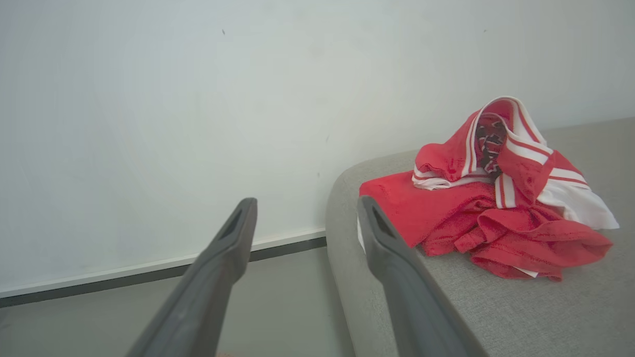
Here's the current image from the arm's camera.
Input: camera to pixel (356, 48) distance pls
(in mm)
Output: 556 mm.
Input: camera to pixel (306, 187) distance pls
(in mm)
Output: 683 mm.
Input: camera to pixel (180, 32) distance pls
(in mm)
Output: 492 mm.
